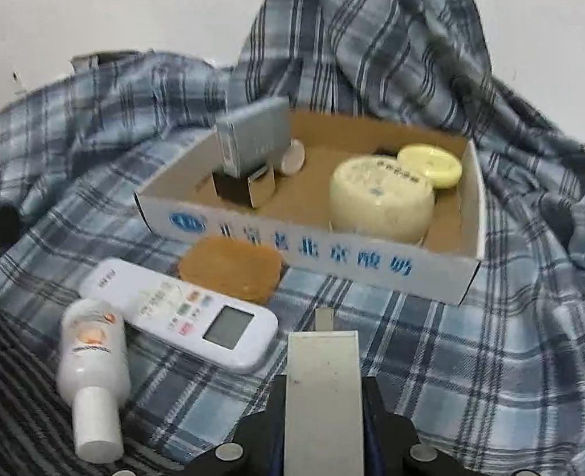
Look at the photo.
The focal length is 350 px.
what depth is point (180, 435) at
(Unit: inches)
5.7 in
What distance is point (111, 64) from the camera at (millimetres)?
413 mm
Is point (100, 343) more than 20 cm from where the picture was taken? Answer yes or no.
No
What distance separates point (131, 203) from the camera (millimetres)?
315 mm
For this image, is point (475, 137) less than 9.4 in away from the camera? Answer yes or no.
No
